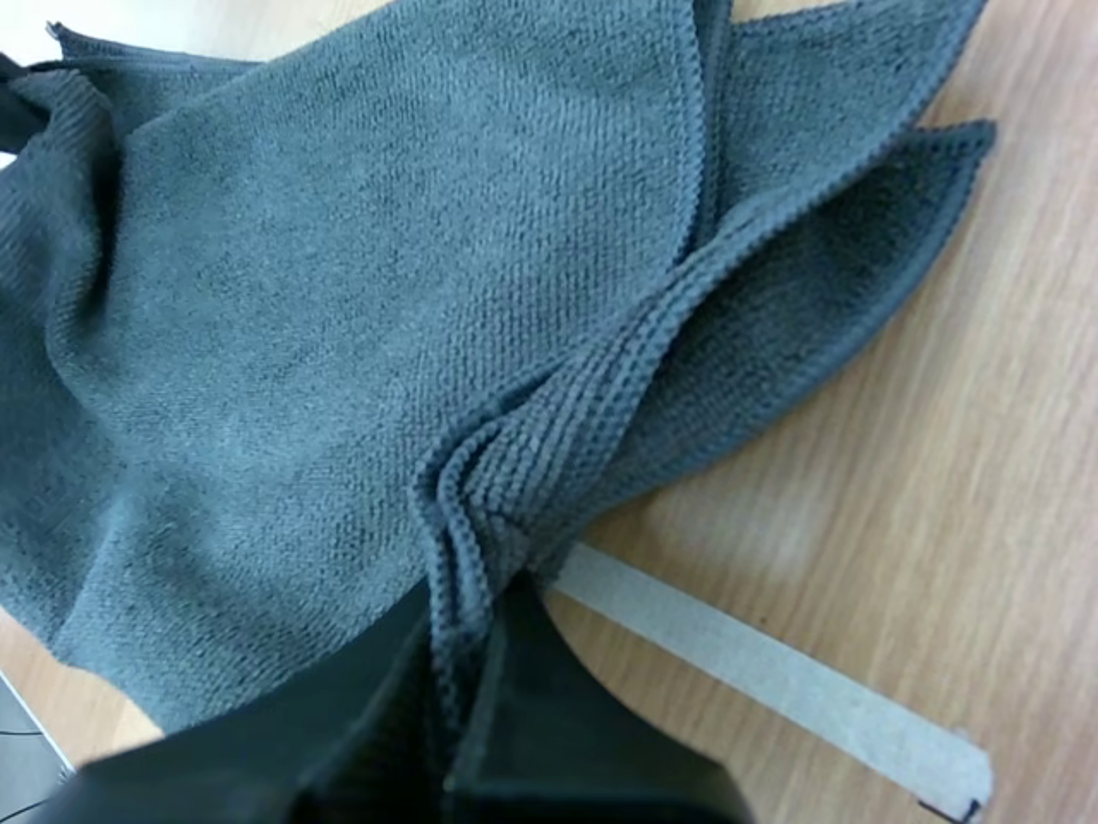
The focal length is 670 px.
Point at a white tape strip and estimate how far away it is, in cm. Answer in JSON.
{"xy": [932, 763], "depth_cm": 11.0}
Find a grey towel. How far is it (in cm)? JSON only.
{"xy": [368, 308], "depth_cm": 16.5}
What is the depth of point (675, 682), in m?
0.133
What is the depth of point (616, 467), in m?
0.123
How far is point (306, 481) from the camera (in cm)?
15.7
